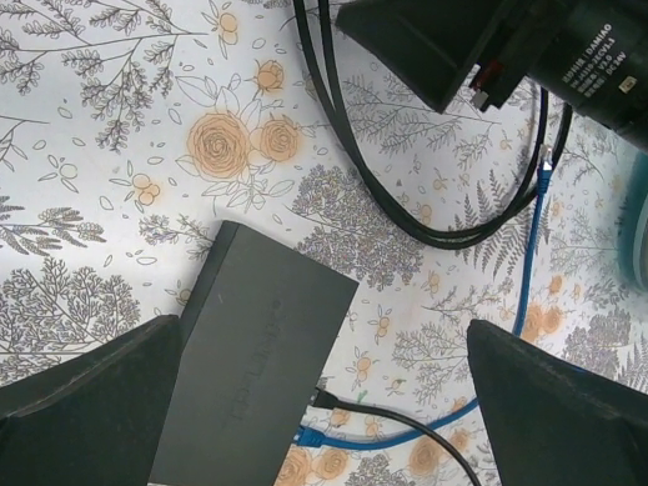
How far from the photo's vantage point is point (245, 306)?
29.3 cm

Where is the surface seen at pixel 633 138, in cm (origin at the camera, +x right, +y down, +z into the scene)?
(15.5, -5.2, 24.5)

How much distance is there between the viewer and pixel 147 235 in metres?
0.28

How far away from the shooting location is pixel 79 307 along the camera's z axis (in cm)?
26.8

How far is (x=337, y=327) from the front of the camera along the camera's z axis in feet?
1.09

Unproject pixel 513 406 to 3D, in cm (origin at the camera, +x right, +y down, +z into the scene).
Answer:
(4.4, 3.8, 11.1)

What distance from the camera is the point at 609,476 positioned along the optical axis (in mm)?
73

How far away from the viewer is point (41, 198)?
253 mm

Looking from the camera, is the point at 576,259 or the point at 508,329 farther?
the point at 576,259

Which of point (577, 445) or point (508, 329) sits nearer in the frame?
point (577, 445)

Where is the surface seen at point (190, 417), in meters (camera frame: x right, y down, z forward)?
(-0.079, 0.103, 0.283)

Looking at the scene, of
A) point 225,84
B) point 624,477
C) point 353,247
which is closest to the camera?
point 624,477

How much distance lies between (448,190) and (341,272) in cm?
12.3

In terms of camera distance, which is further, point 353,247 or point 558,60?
point 353,247

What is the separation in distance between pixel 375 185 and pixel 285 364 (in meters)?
0.14

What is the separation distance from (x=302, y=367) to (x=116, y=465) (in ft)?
0.73

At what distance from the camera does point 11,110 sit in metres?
0.24

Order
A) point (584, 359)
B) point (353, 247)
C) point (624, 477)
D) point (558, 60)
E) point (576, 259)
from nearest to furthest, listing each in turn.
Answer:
point (624, 477)
point (558, 60)
point (353, 247)
point (576, 259)
point (584, 359)

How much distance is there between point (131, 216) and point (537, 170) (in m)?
0.37

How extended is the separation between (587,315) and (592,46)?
0.42 metres

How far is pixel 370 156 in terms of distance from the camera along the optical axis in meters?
0.36

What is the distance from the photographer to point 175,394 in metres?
0.28

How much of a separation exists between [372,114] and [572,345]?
377 millimetres
